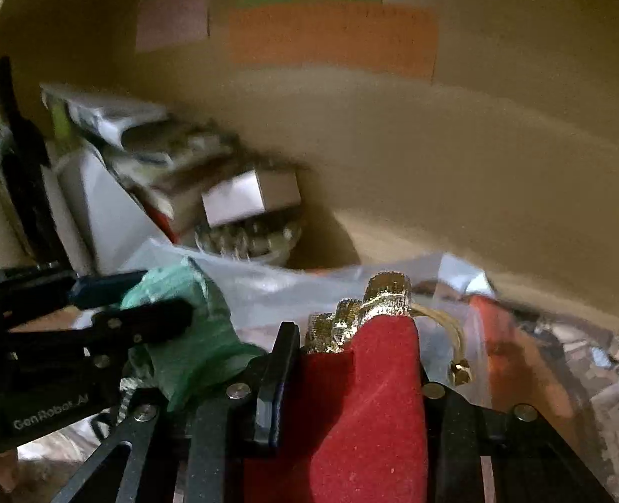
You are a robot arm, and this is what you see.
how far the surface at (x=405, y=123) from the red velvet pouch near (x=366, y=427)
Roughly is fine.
Straight line: 9in.
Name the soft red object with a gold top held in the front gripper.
A red fabric pouch
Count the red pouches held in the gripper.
There is one red pouch.
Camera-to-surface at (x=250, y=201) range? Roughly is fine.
Close to 11in.
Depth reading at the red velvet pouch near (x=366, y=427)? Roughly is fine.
Around 3in.
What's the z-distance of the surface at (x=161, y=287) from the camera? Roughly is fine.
About 6in from the camera.
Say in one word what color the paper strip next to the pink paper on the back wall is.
Orange
